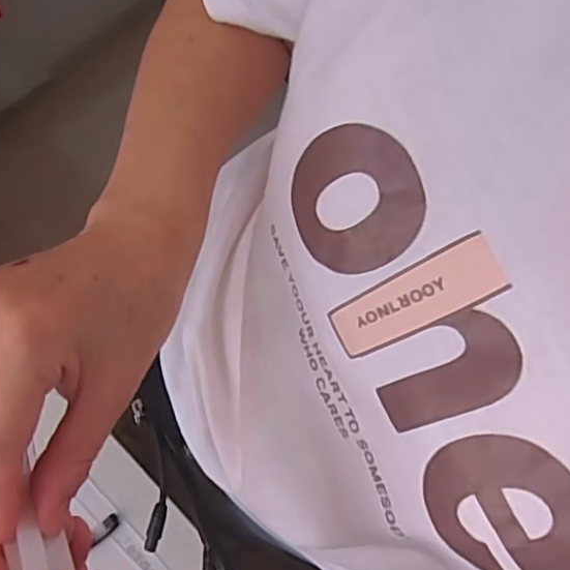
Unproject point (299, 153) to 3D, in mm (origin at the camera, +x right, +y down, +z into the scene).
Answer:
(3, -46, 227)

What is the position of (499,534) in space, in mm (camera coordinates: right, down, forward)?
(60, 74, 200)

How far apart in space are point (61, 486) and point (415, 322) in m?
0.131

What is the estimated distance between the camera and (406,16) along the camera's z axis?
19.9cm

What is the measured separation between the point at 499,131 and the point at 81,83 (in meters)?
1.462

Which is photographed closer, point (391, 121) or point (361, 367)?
point (391, 121)

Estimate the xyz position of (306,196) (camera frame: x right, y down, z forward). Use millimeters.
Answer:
(5, -31, 227)

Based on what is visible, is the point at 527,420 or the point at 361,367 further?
the point at 361,367

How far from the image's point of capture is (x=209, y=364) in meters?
0.365

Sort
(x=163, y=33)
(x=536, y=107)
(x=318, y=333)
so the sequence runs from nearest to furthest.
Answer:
(x=536, y=107), (x=318, y=333), (x=163, y=33)

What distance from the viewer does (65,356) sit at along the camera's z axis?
188 millimetres

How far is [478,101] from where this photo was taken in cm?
19.4

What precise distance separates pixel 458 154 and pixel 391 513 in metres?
0.124

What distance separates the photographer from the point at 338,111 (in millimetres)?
212

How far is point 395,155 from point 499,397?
0.257ft

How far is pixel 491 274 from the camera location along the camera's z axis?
0.200 metres

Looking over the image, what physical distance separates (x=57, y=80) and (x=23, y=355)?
1.443 metres

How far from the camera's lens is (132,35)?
60.29 inches

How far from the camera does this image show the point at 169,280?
232 millimetres

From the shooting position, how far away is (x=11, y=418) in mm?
178

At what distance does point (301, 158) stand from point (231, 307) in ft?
0.513

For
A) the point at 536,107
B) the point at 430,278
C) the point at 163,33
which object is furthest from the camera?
the point at 163,33
